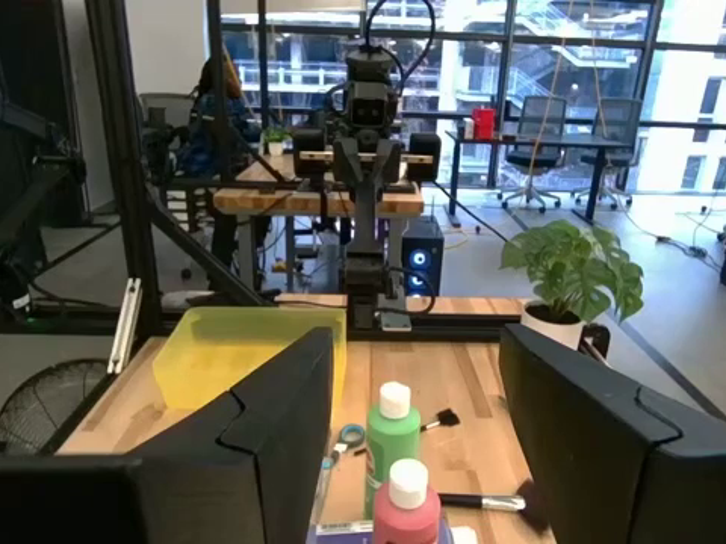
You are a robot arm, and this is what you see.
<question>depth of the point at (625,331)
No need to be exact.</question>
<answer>Around 266 centimetres</answer>
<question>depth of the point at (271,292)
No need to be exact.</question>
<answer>Around 101 centimetres</answer>
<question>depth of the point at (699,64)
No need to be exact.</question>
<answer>Around 450 centimetres</answer>
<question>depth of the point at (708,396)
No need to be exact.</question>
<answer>Around 212 centimetres</answer>
